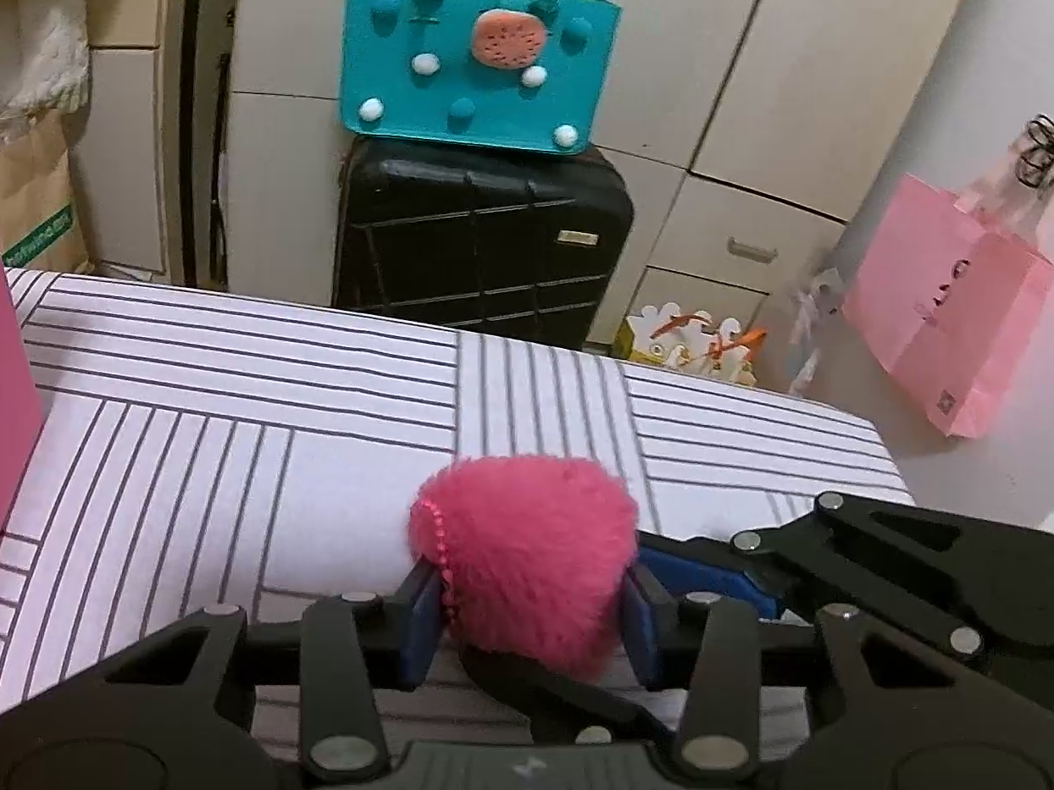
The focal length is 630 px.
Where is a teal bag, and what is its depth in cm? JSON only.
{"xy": [497, 58], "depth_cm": 58.7}
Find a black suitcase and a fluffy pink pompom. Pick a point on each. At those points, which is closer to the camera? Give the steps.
Black suitcase: at (450, 234), depth: about 70.8 cm
Fluffy pink pompom: at (529, 536), depth: about 13.8 cm
Comparison: 13.8 < 70.8
Closer: fluffy pink pompom
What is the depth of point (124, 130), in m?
0.837
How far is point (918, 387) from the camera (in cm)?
71.7
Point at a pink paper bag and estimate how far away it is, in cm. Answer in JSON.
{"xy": [953, 280], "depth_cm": 68.1}
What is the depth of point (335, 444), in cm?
20.0
